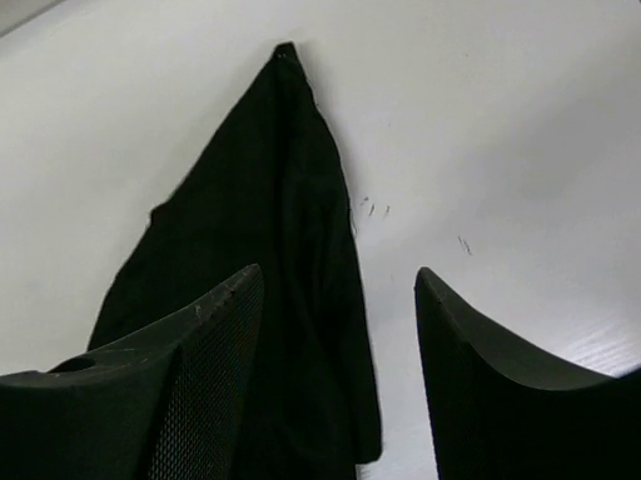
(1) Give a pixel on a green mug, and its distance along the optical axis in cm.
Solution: I don't see any green mug in this image.
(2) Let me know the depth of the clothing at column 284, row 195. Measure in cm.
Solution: About 43.0 cm
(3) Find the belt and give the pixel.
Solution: I can't spot any belt.
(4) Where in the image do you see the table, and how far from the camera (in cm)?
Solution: column 508, row 106, 42.5 cm
